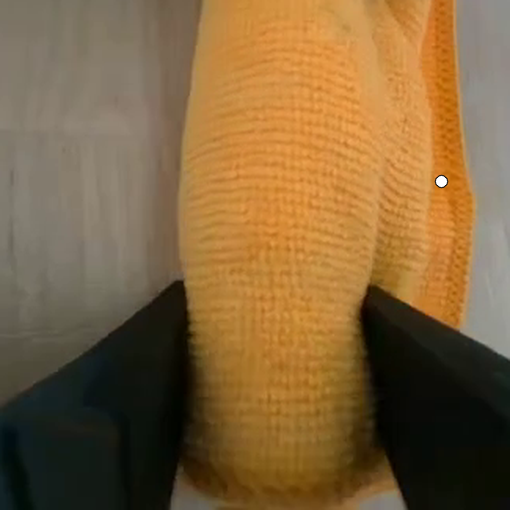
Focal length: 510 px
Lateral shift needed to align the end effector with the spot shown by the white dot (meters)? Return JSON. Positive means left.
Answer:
{"left_m": -0.042}
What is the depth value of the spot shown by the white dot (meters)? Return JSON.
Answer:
{"value_m": 0.129}
